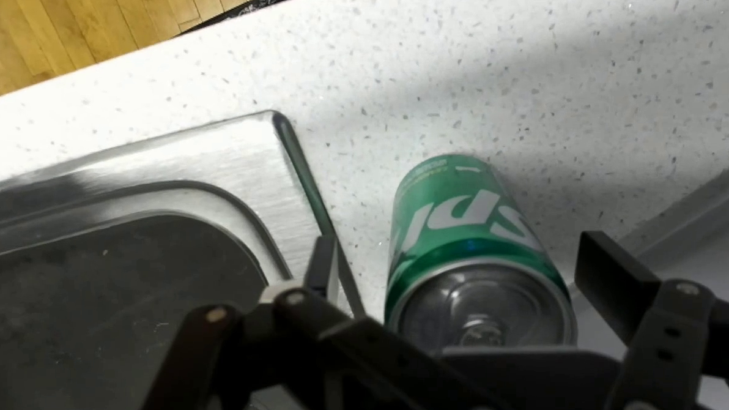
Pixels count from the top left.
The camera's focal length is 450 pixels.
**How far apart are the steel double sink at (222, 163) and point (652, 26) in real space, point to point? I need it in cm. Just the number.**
20.5

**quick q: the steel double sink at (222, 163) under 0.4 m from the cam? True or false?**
true

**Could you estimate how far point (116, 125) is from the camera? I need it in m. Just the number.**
0.227

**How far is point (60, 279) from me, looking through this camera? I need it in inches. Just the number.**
16.9

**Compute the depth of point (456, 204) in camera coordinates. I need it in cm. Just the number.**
15.4

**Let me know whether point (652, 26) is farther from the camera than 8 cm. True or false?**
true

